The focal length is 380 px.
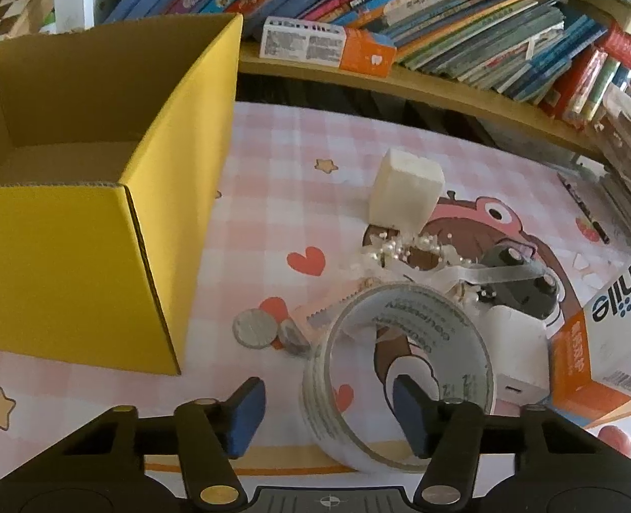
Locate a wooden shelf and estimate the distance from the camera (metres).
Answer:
(456,90), 0.429 metres

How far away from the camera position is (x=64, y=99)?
0.253 meters

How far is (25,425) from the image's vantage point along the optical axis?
138 mm

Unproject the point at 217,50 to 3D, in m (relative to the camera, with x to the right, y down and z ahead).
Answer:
(-0.054, -0.114, 0.181)

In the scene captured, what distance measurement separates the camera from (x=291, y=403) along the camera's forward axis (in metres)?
0.179

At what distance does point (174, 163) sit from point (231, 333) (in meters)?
0.101

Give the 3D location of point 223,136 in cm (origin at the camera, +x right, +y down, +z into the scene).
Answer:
(-6.8, -8.9, 26.6)

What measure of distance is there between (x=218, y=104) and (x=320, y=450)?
0.202 meters

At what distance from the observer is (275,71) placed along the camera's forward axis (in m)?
0.372

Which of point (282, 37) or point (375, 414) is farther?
point (282, 37)

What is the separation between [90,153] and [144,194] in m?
0.241

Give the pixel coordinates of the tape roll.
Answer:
(398,373)

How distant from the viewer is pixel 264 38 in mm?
355

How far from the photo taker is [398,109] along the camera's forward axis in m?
0.626

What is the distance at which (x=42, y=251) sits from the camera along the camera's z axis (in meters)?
0.103

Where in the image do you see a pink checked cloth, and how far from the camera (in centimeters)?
(280,186), 29.0 centimeters

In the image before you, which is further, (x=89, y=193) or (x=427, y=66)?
(x=427, y=66)

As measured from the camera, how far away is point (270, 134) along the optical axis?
338mm

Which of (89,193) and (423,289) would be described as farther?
(423,289)

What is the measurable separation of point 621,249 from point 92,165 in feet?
1.844
